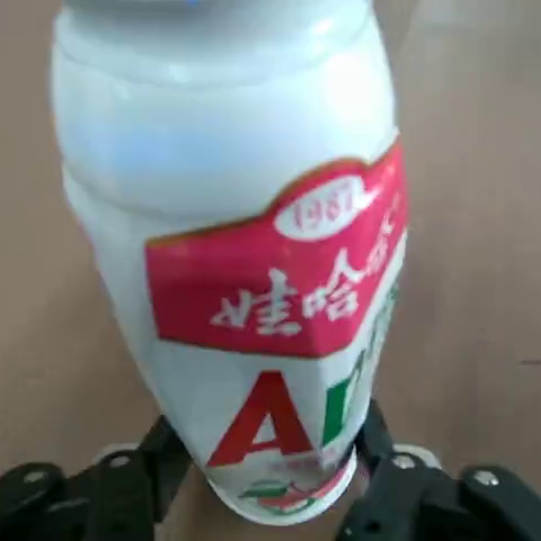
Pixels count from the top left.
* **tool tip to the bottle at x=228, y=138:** 12.4 centimetres
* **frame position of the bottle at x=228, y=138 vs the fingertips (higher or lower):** higher
